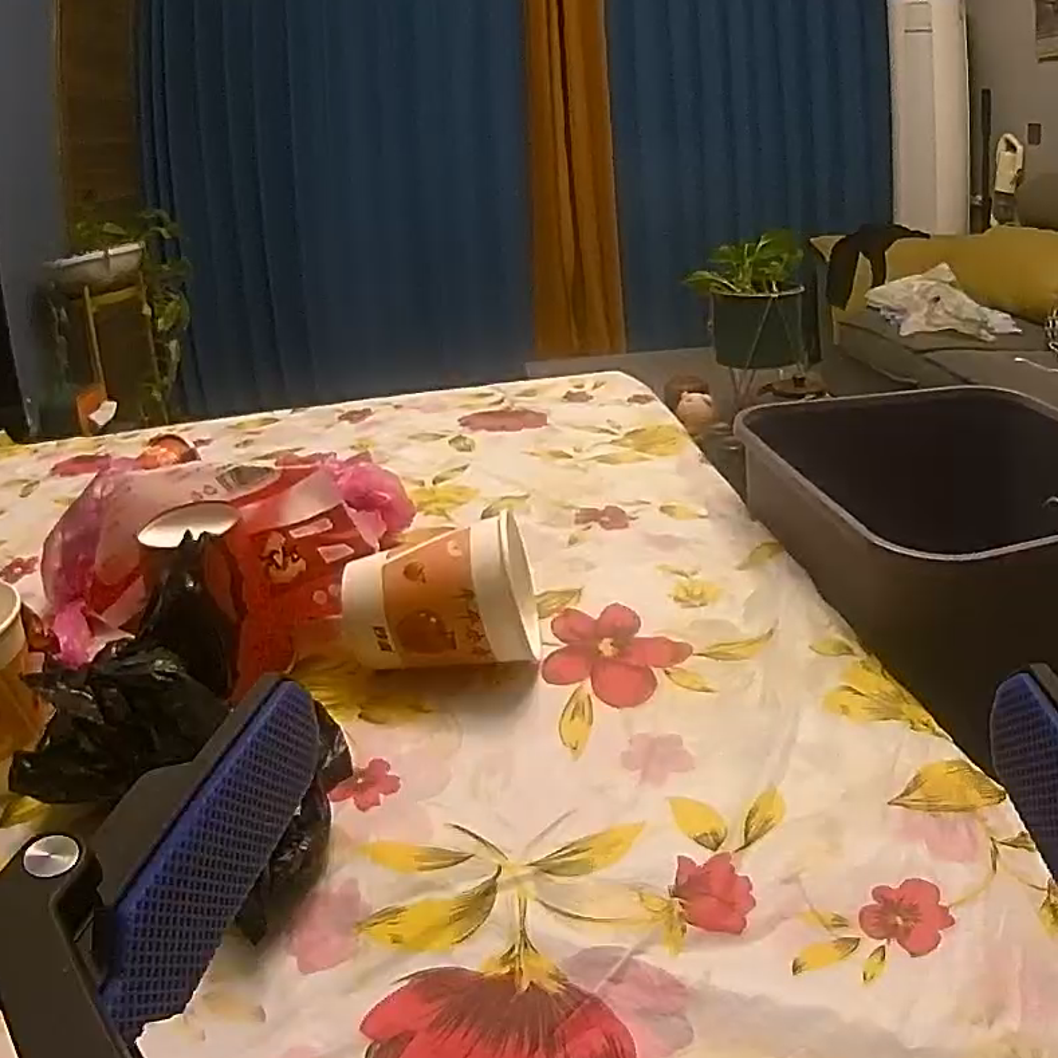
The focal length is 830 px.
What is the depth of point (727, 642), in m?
0.38
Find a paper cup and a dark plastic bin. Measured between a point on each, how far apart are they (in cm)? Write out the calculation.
Paper cup: at (448, 596), depth ≈ 33.8 cm
Dark plastic bin: at (1014, 578), depth ≈ 33.9 cm
Difference in the image plane ≈ 24.5 cm
Depth difference = 33.9 − 33.8 = 0.1 cm
Straight-line distance = √(difference in the image plane² + depth difference²) = √(24.5² + 0.1²) = 24.5 cm
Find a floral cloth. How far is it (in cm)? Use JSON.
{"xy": [671, 983], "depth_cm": 20.5}
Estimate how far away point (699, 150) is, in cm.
330.1
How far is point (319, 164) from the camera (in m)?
3.04
